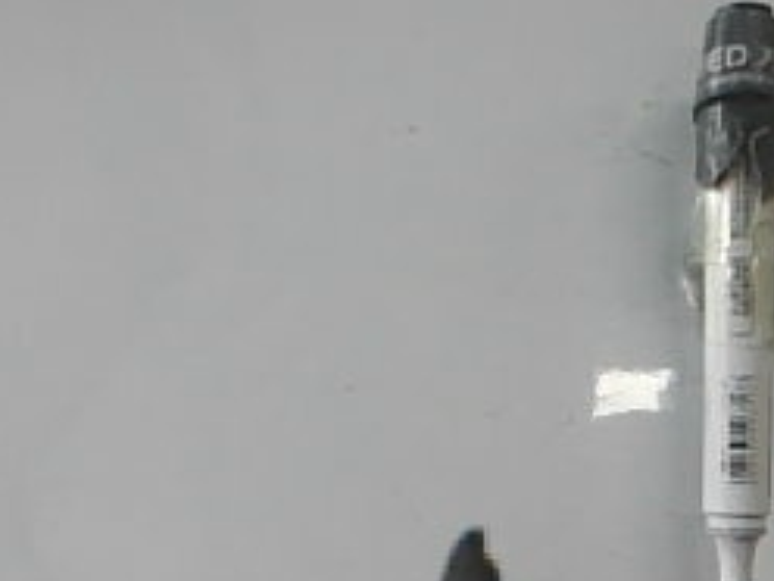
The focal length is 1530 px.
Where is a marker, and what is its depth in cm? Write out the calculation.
Position in the image: (756, 257)
Opposite edges: (752, 4), (752, 560)
Span in pixels = 560 - 4 = 556 px
True span: about 11.8 cm
Distance = focal length * true span / span in pixels = 1530 * 11.8 / 556 = 32.5 cm
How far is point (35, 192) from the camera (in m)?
0.36
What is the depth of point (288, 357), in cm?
35.7
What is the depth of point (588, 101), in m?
0.36
